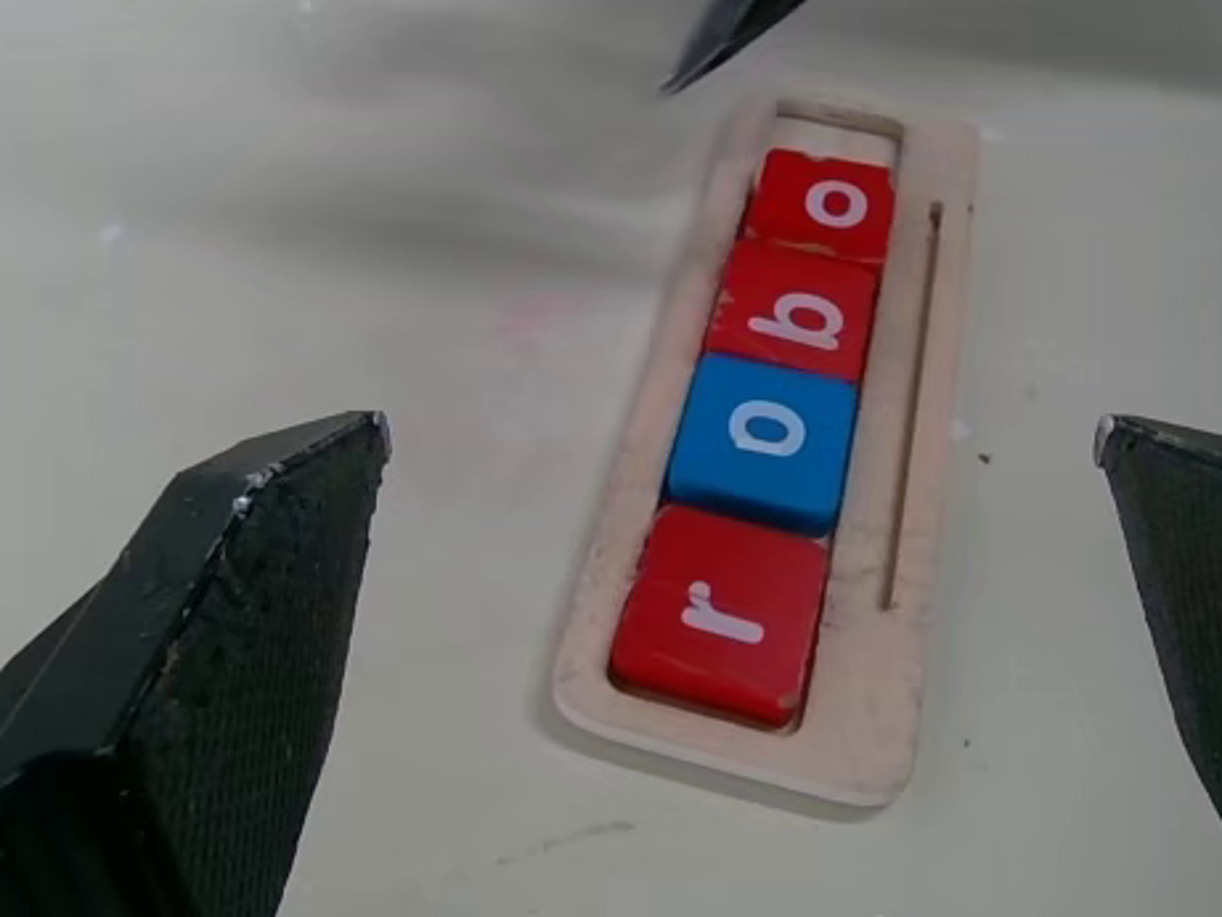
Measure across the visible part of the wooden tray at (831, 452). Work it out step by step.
True size ≈ 5.7 cm
Endpoints: (629, 419), (945, 471)
Size in the image = sqrt((945 - 629)^2 + (471 - 419)^2) = 320 px
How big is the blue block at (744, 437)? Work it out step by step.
True size ≈ 2.9 cm
Endpoints: (682, 422), (847, 463)
Size in the image = sqrt((847 - 682)^2 + (463 - 422)^2) = 170 px
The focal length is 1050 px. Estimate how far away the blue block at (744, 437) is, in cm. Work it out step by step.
Distance from the camera = focal length * true size / size in the image = 1050 * 2.9 / 170 = 17.9 cm
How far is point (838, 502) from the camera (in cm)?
17.8
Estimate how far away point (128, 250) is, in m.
0.205
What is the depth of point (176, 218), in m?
0.211
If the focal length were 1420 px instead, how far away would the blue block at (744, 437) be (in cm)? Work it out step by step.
Distance from the camera = focal length * true size / size in the image = 1420 * 2.9 / 170 = 24.2 cm
